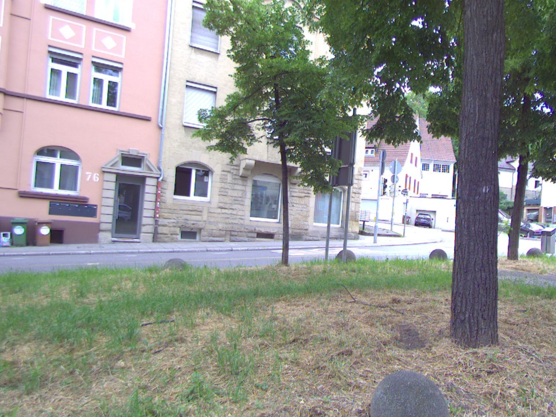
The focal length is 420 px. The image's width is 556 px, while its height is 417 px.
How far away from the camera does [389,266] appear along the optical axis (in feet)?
28.9

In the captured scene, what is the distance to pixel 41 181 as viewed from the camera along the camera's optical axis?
16.1 m

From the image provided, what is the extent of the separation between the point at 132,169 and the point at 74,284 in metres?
11.7

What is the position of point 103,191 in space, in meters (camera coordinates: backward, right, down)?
(-16.46, -6.58, -0.62)

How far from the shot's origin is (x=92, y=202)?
16.4 meters

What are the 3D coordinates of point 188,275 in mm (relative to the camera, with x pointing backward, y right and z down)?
(-6582, -1371, 1000)

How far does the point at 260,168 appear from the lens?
62.7ft

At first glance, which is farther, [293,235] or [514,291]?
[293,235]

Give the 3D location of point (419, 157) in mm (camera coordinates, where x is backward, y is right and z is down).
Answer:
(-62389, 21831, -7590)

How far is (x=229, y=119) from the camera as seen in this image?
8.33 meters

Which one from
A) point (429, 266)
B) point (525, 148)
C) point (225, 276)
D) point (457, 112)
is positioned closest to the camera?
point (457, 112)

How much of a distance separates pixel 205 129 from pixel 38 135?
1027cm

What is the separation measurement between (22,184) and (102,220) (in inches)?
110

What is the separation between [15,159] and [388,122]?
47.3ft

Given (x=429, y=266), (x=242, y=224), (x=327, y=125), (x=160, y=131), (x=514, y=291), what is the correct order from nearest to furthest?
(x=514, y=291), (x=327, y=125), (x=429, y=266), (x=160, y=131), (x=242, y=224)

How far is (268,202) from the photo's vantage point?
19.9 metres

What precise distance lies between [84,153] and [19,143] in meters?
2.01

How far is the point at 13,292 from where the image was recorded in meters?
5.72

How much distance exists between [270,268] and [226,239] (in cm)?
1046

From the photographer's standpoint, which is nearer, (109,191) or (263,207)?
(109,191)

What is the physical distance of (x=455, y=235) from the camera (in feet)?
12.8

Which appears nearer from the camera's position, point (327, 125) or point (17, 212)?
point (327, 125)

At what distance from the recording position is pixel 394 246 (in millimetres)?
16886
